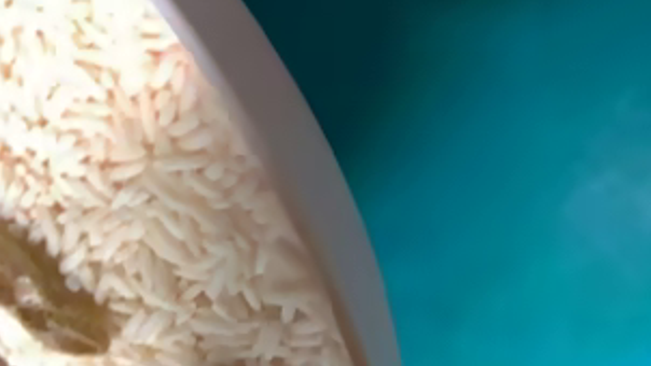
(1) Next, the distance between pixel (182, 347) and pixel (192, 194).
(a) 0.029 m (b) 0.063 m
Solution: a
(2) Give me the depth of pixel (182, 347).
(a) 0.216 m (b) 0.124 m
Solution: b
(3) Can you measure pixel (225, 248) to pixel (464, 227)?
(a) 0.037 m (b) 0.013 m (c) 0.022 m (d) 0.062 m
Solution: d
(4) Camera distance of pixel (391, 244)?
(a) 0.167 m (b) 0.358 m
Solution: a
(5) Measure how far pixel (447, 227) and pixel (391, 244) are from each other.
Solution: 0.016 m
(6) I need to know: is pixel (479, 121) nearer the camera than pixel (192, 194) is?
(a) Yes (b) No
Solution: b
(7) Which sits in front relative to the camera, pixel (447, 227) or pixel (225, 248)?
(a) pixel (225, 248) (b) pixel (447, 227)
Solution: a
